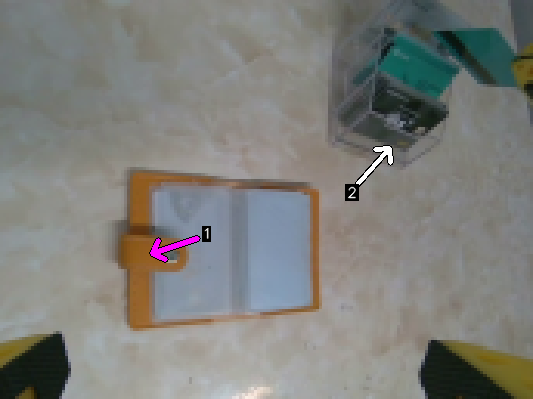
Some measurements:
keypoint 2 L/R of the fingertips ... Right.
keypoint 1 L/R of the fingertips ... Left.
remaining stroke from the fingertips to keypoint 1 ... 12.8 centimeters.
